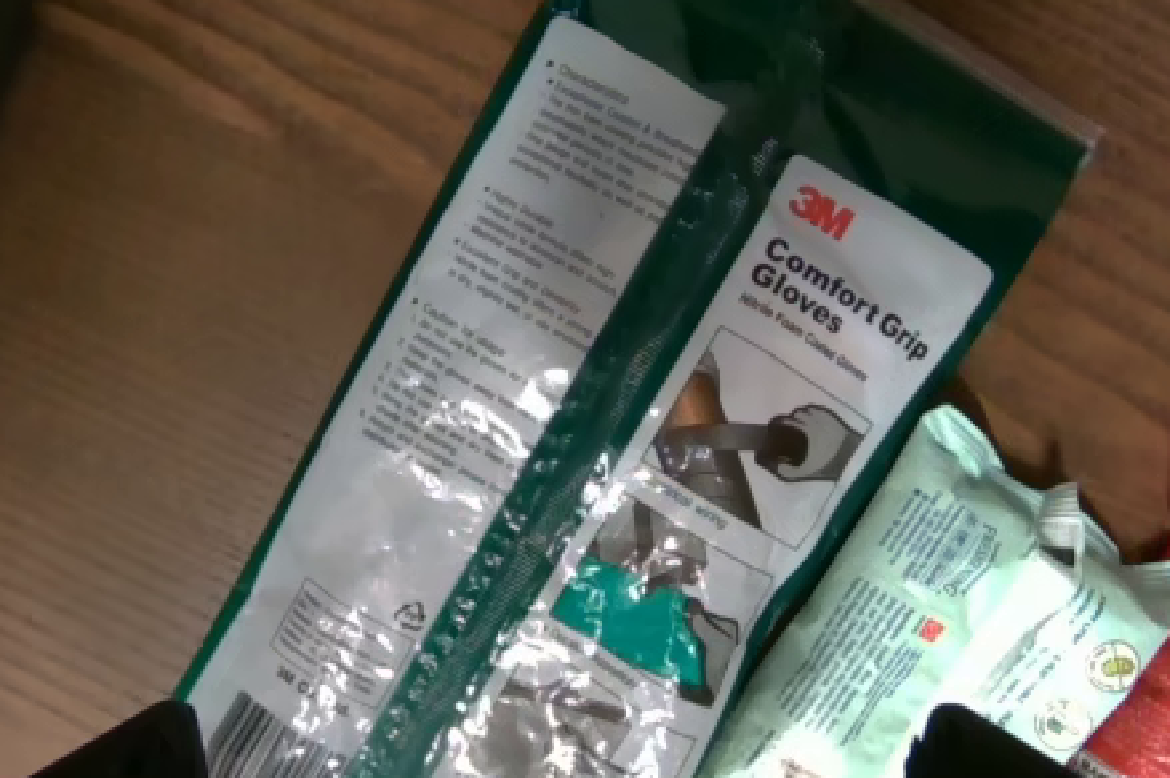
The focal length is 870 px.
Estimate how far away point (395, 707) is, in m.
0.231
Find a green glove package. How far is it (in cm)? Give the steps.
Position in the image: (742, 214)
Endpoints: (362, 345), (782, 609)
Apparent span = √((782 - 362)² + (609 - 345)²) = 496 px
Actual span ≈ 12.8 cm
Depth = focal length × actual span / apparent span = 870 × 12.8 / 496 = 22.5 cm
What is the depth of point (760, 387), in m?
0.214
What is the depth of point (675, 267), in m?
0.212
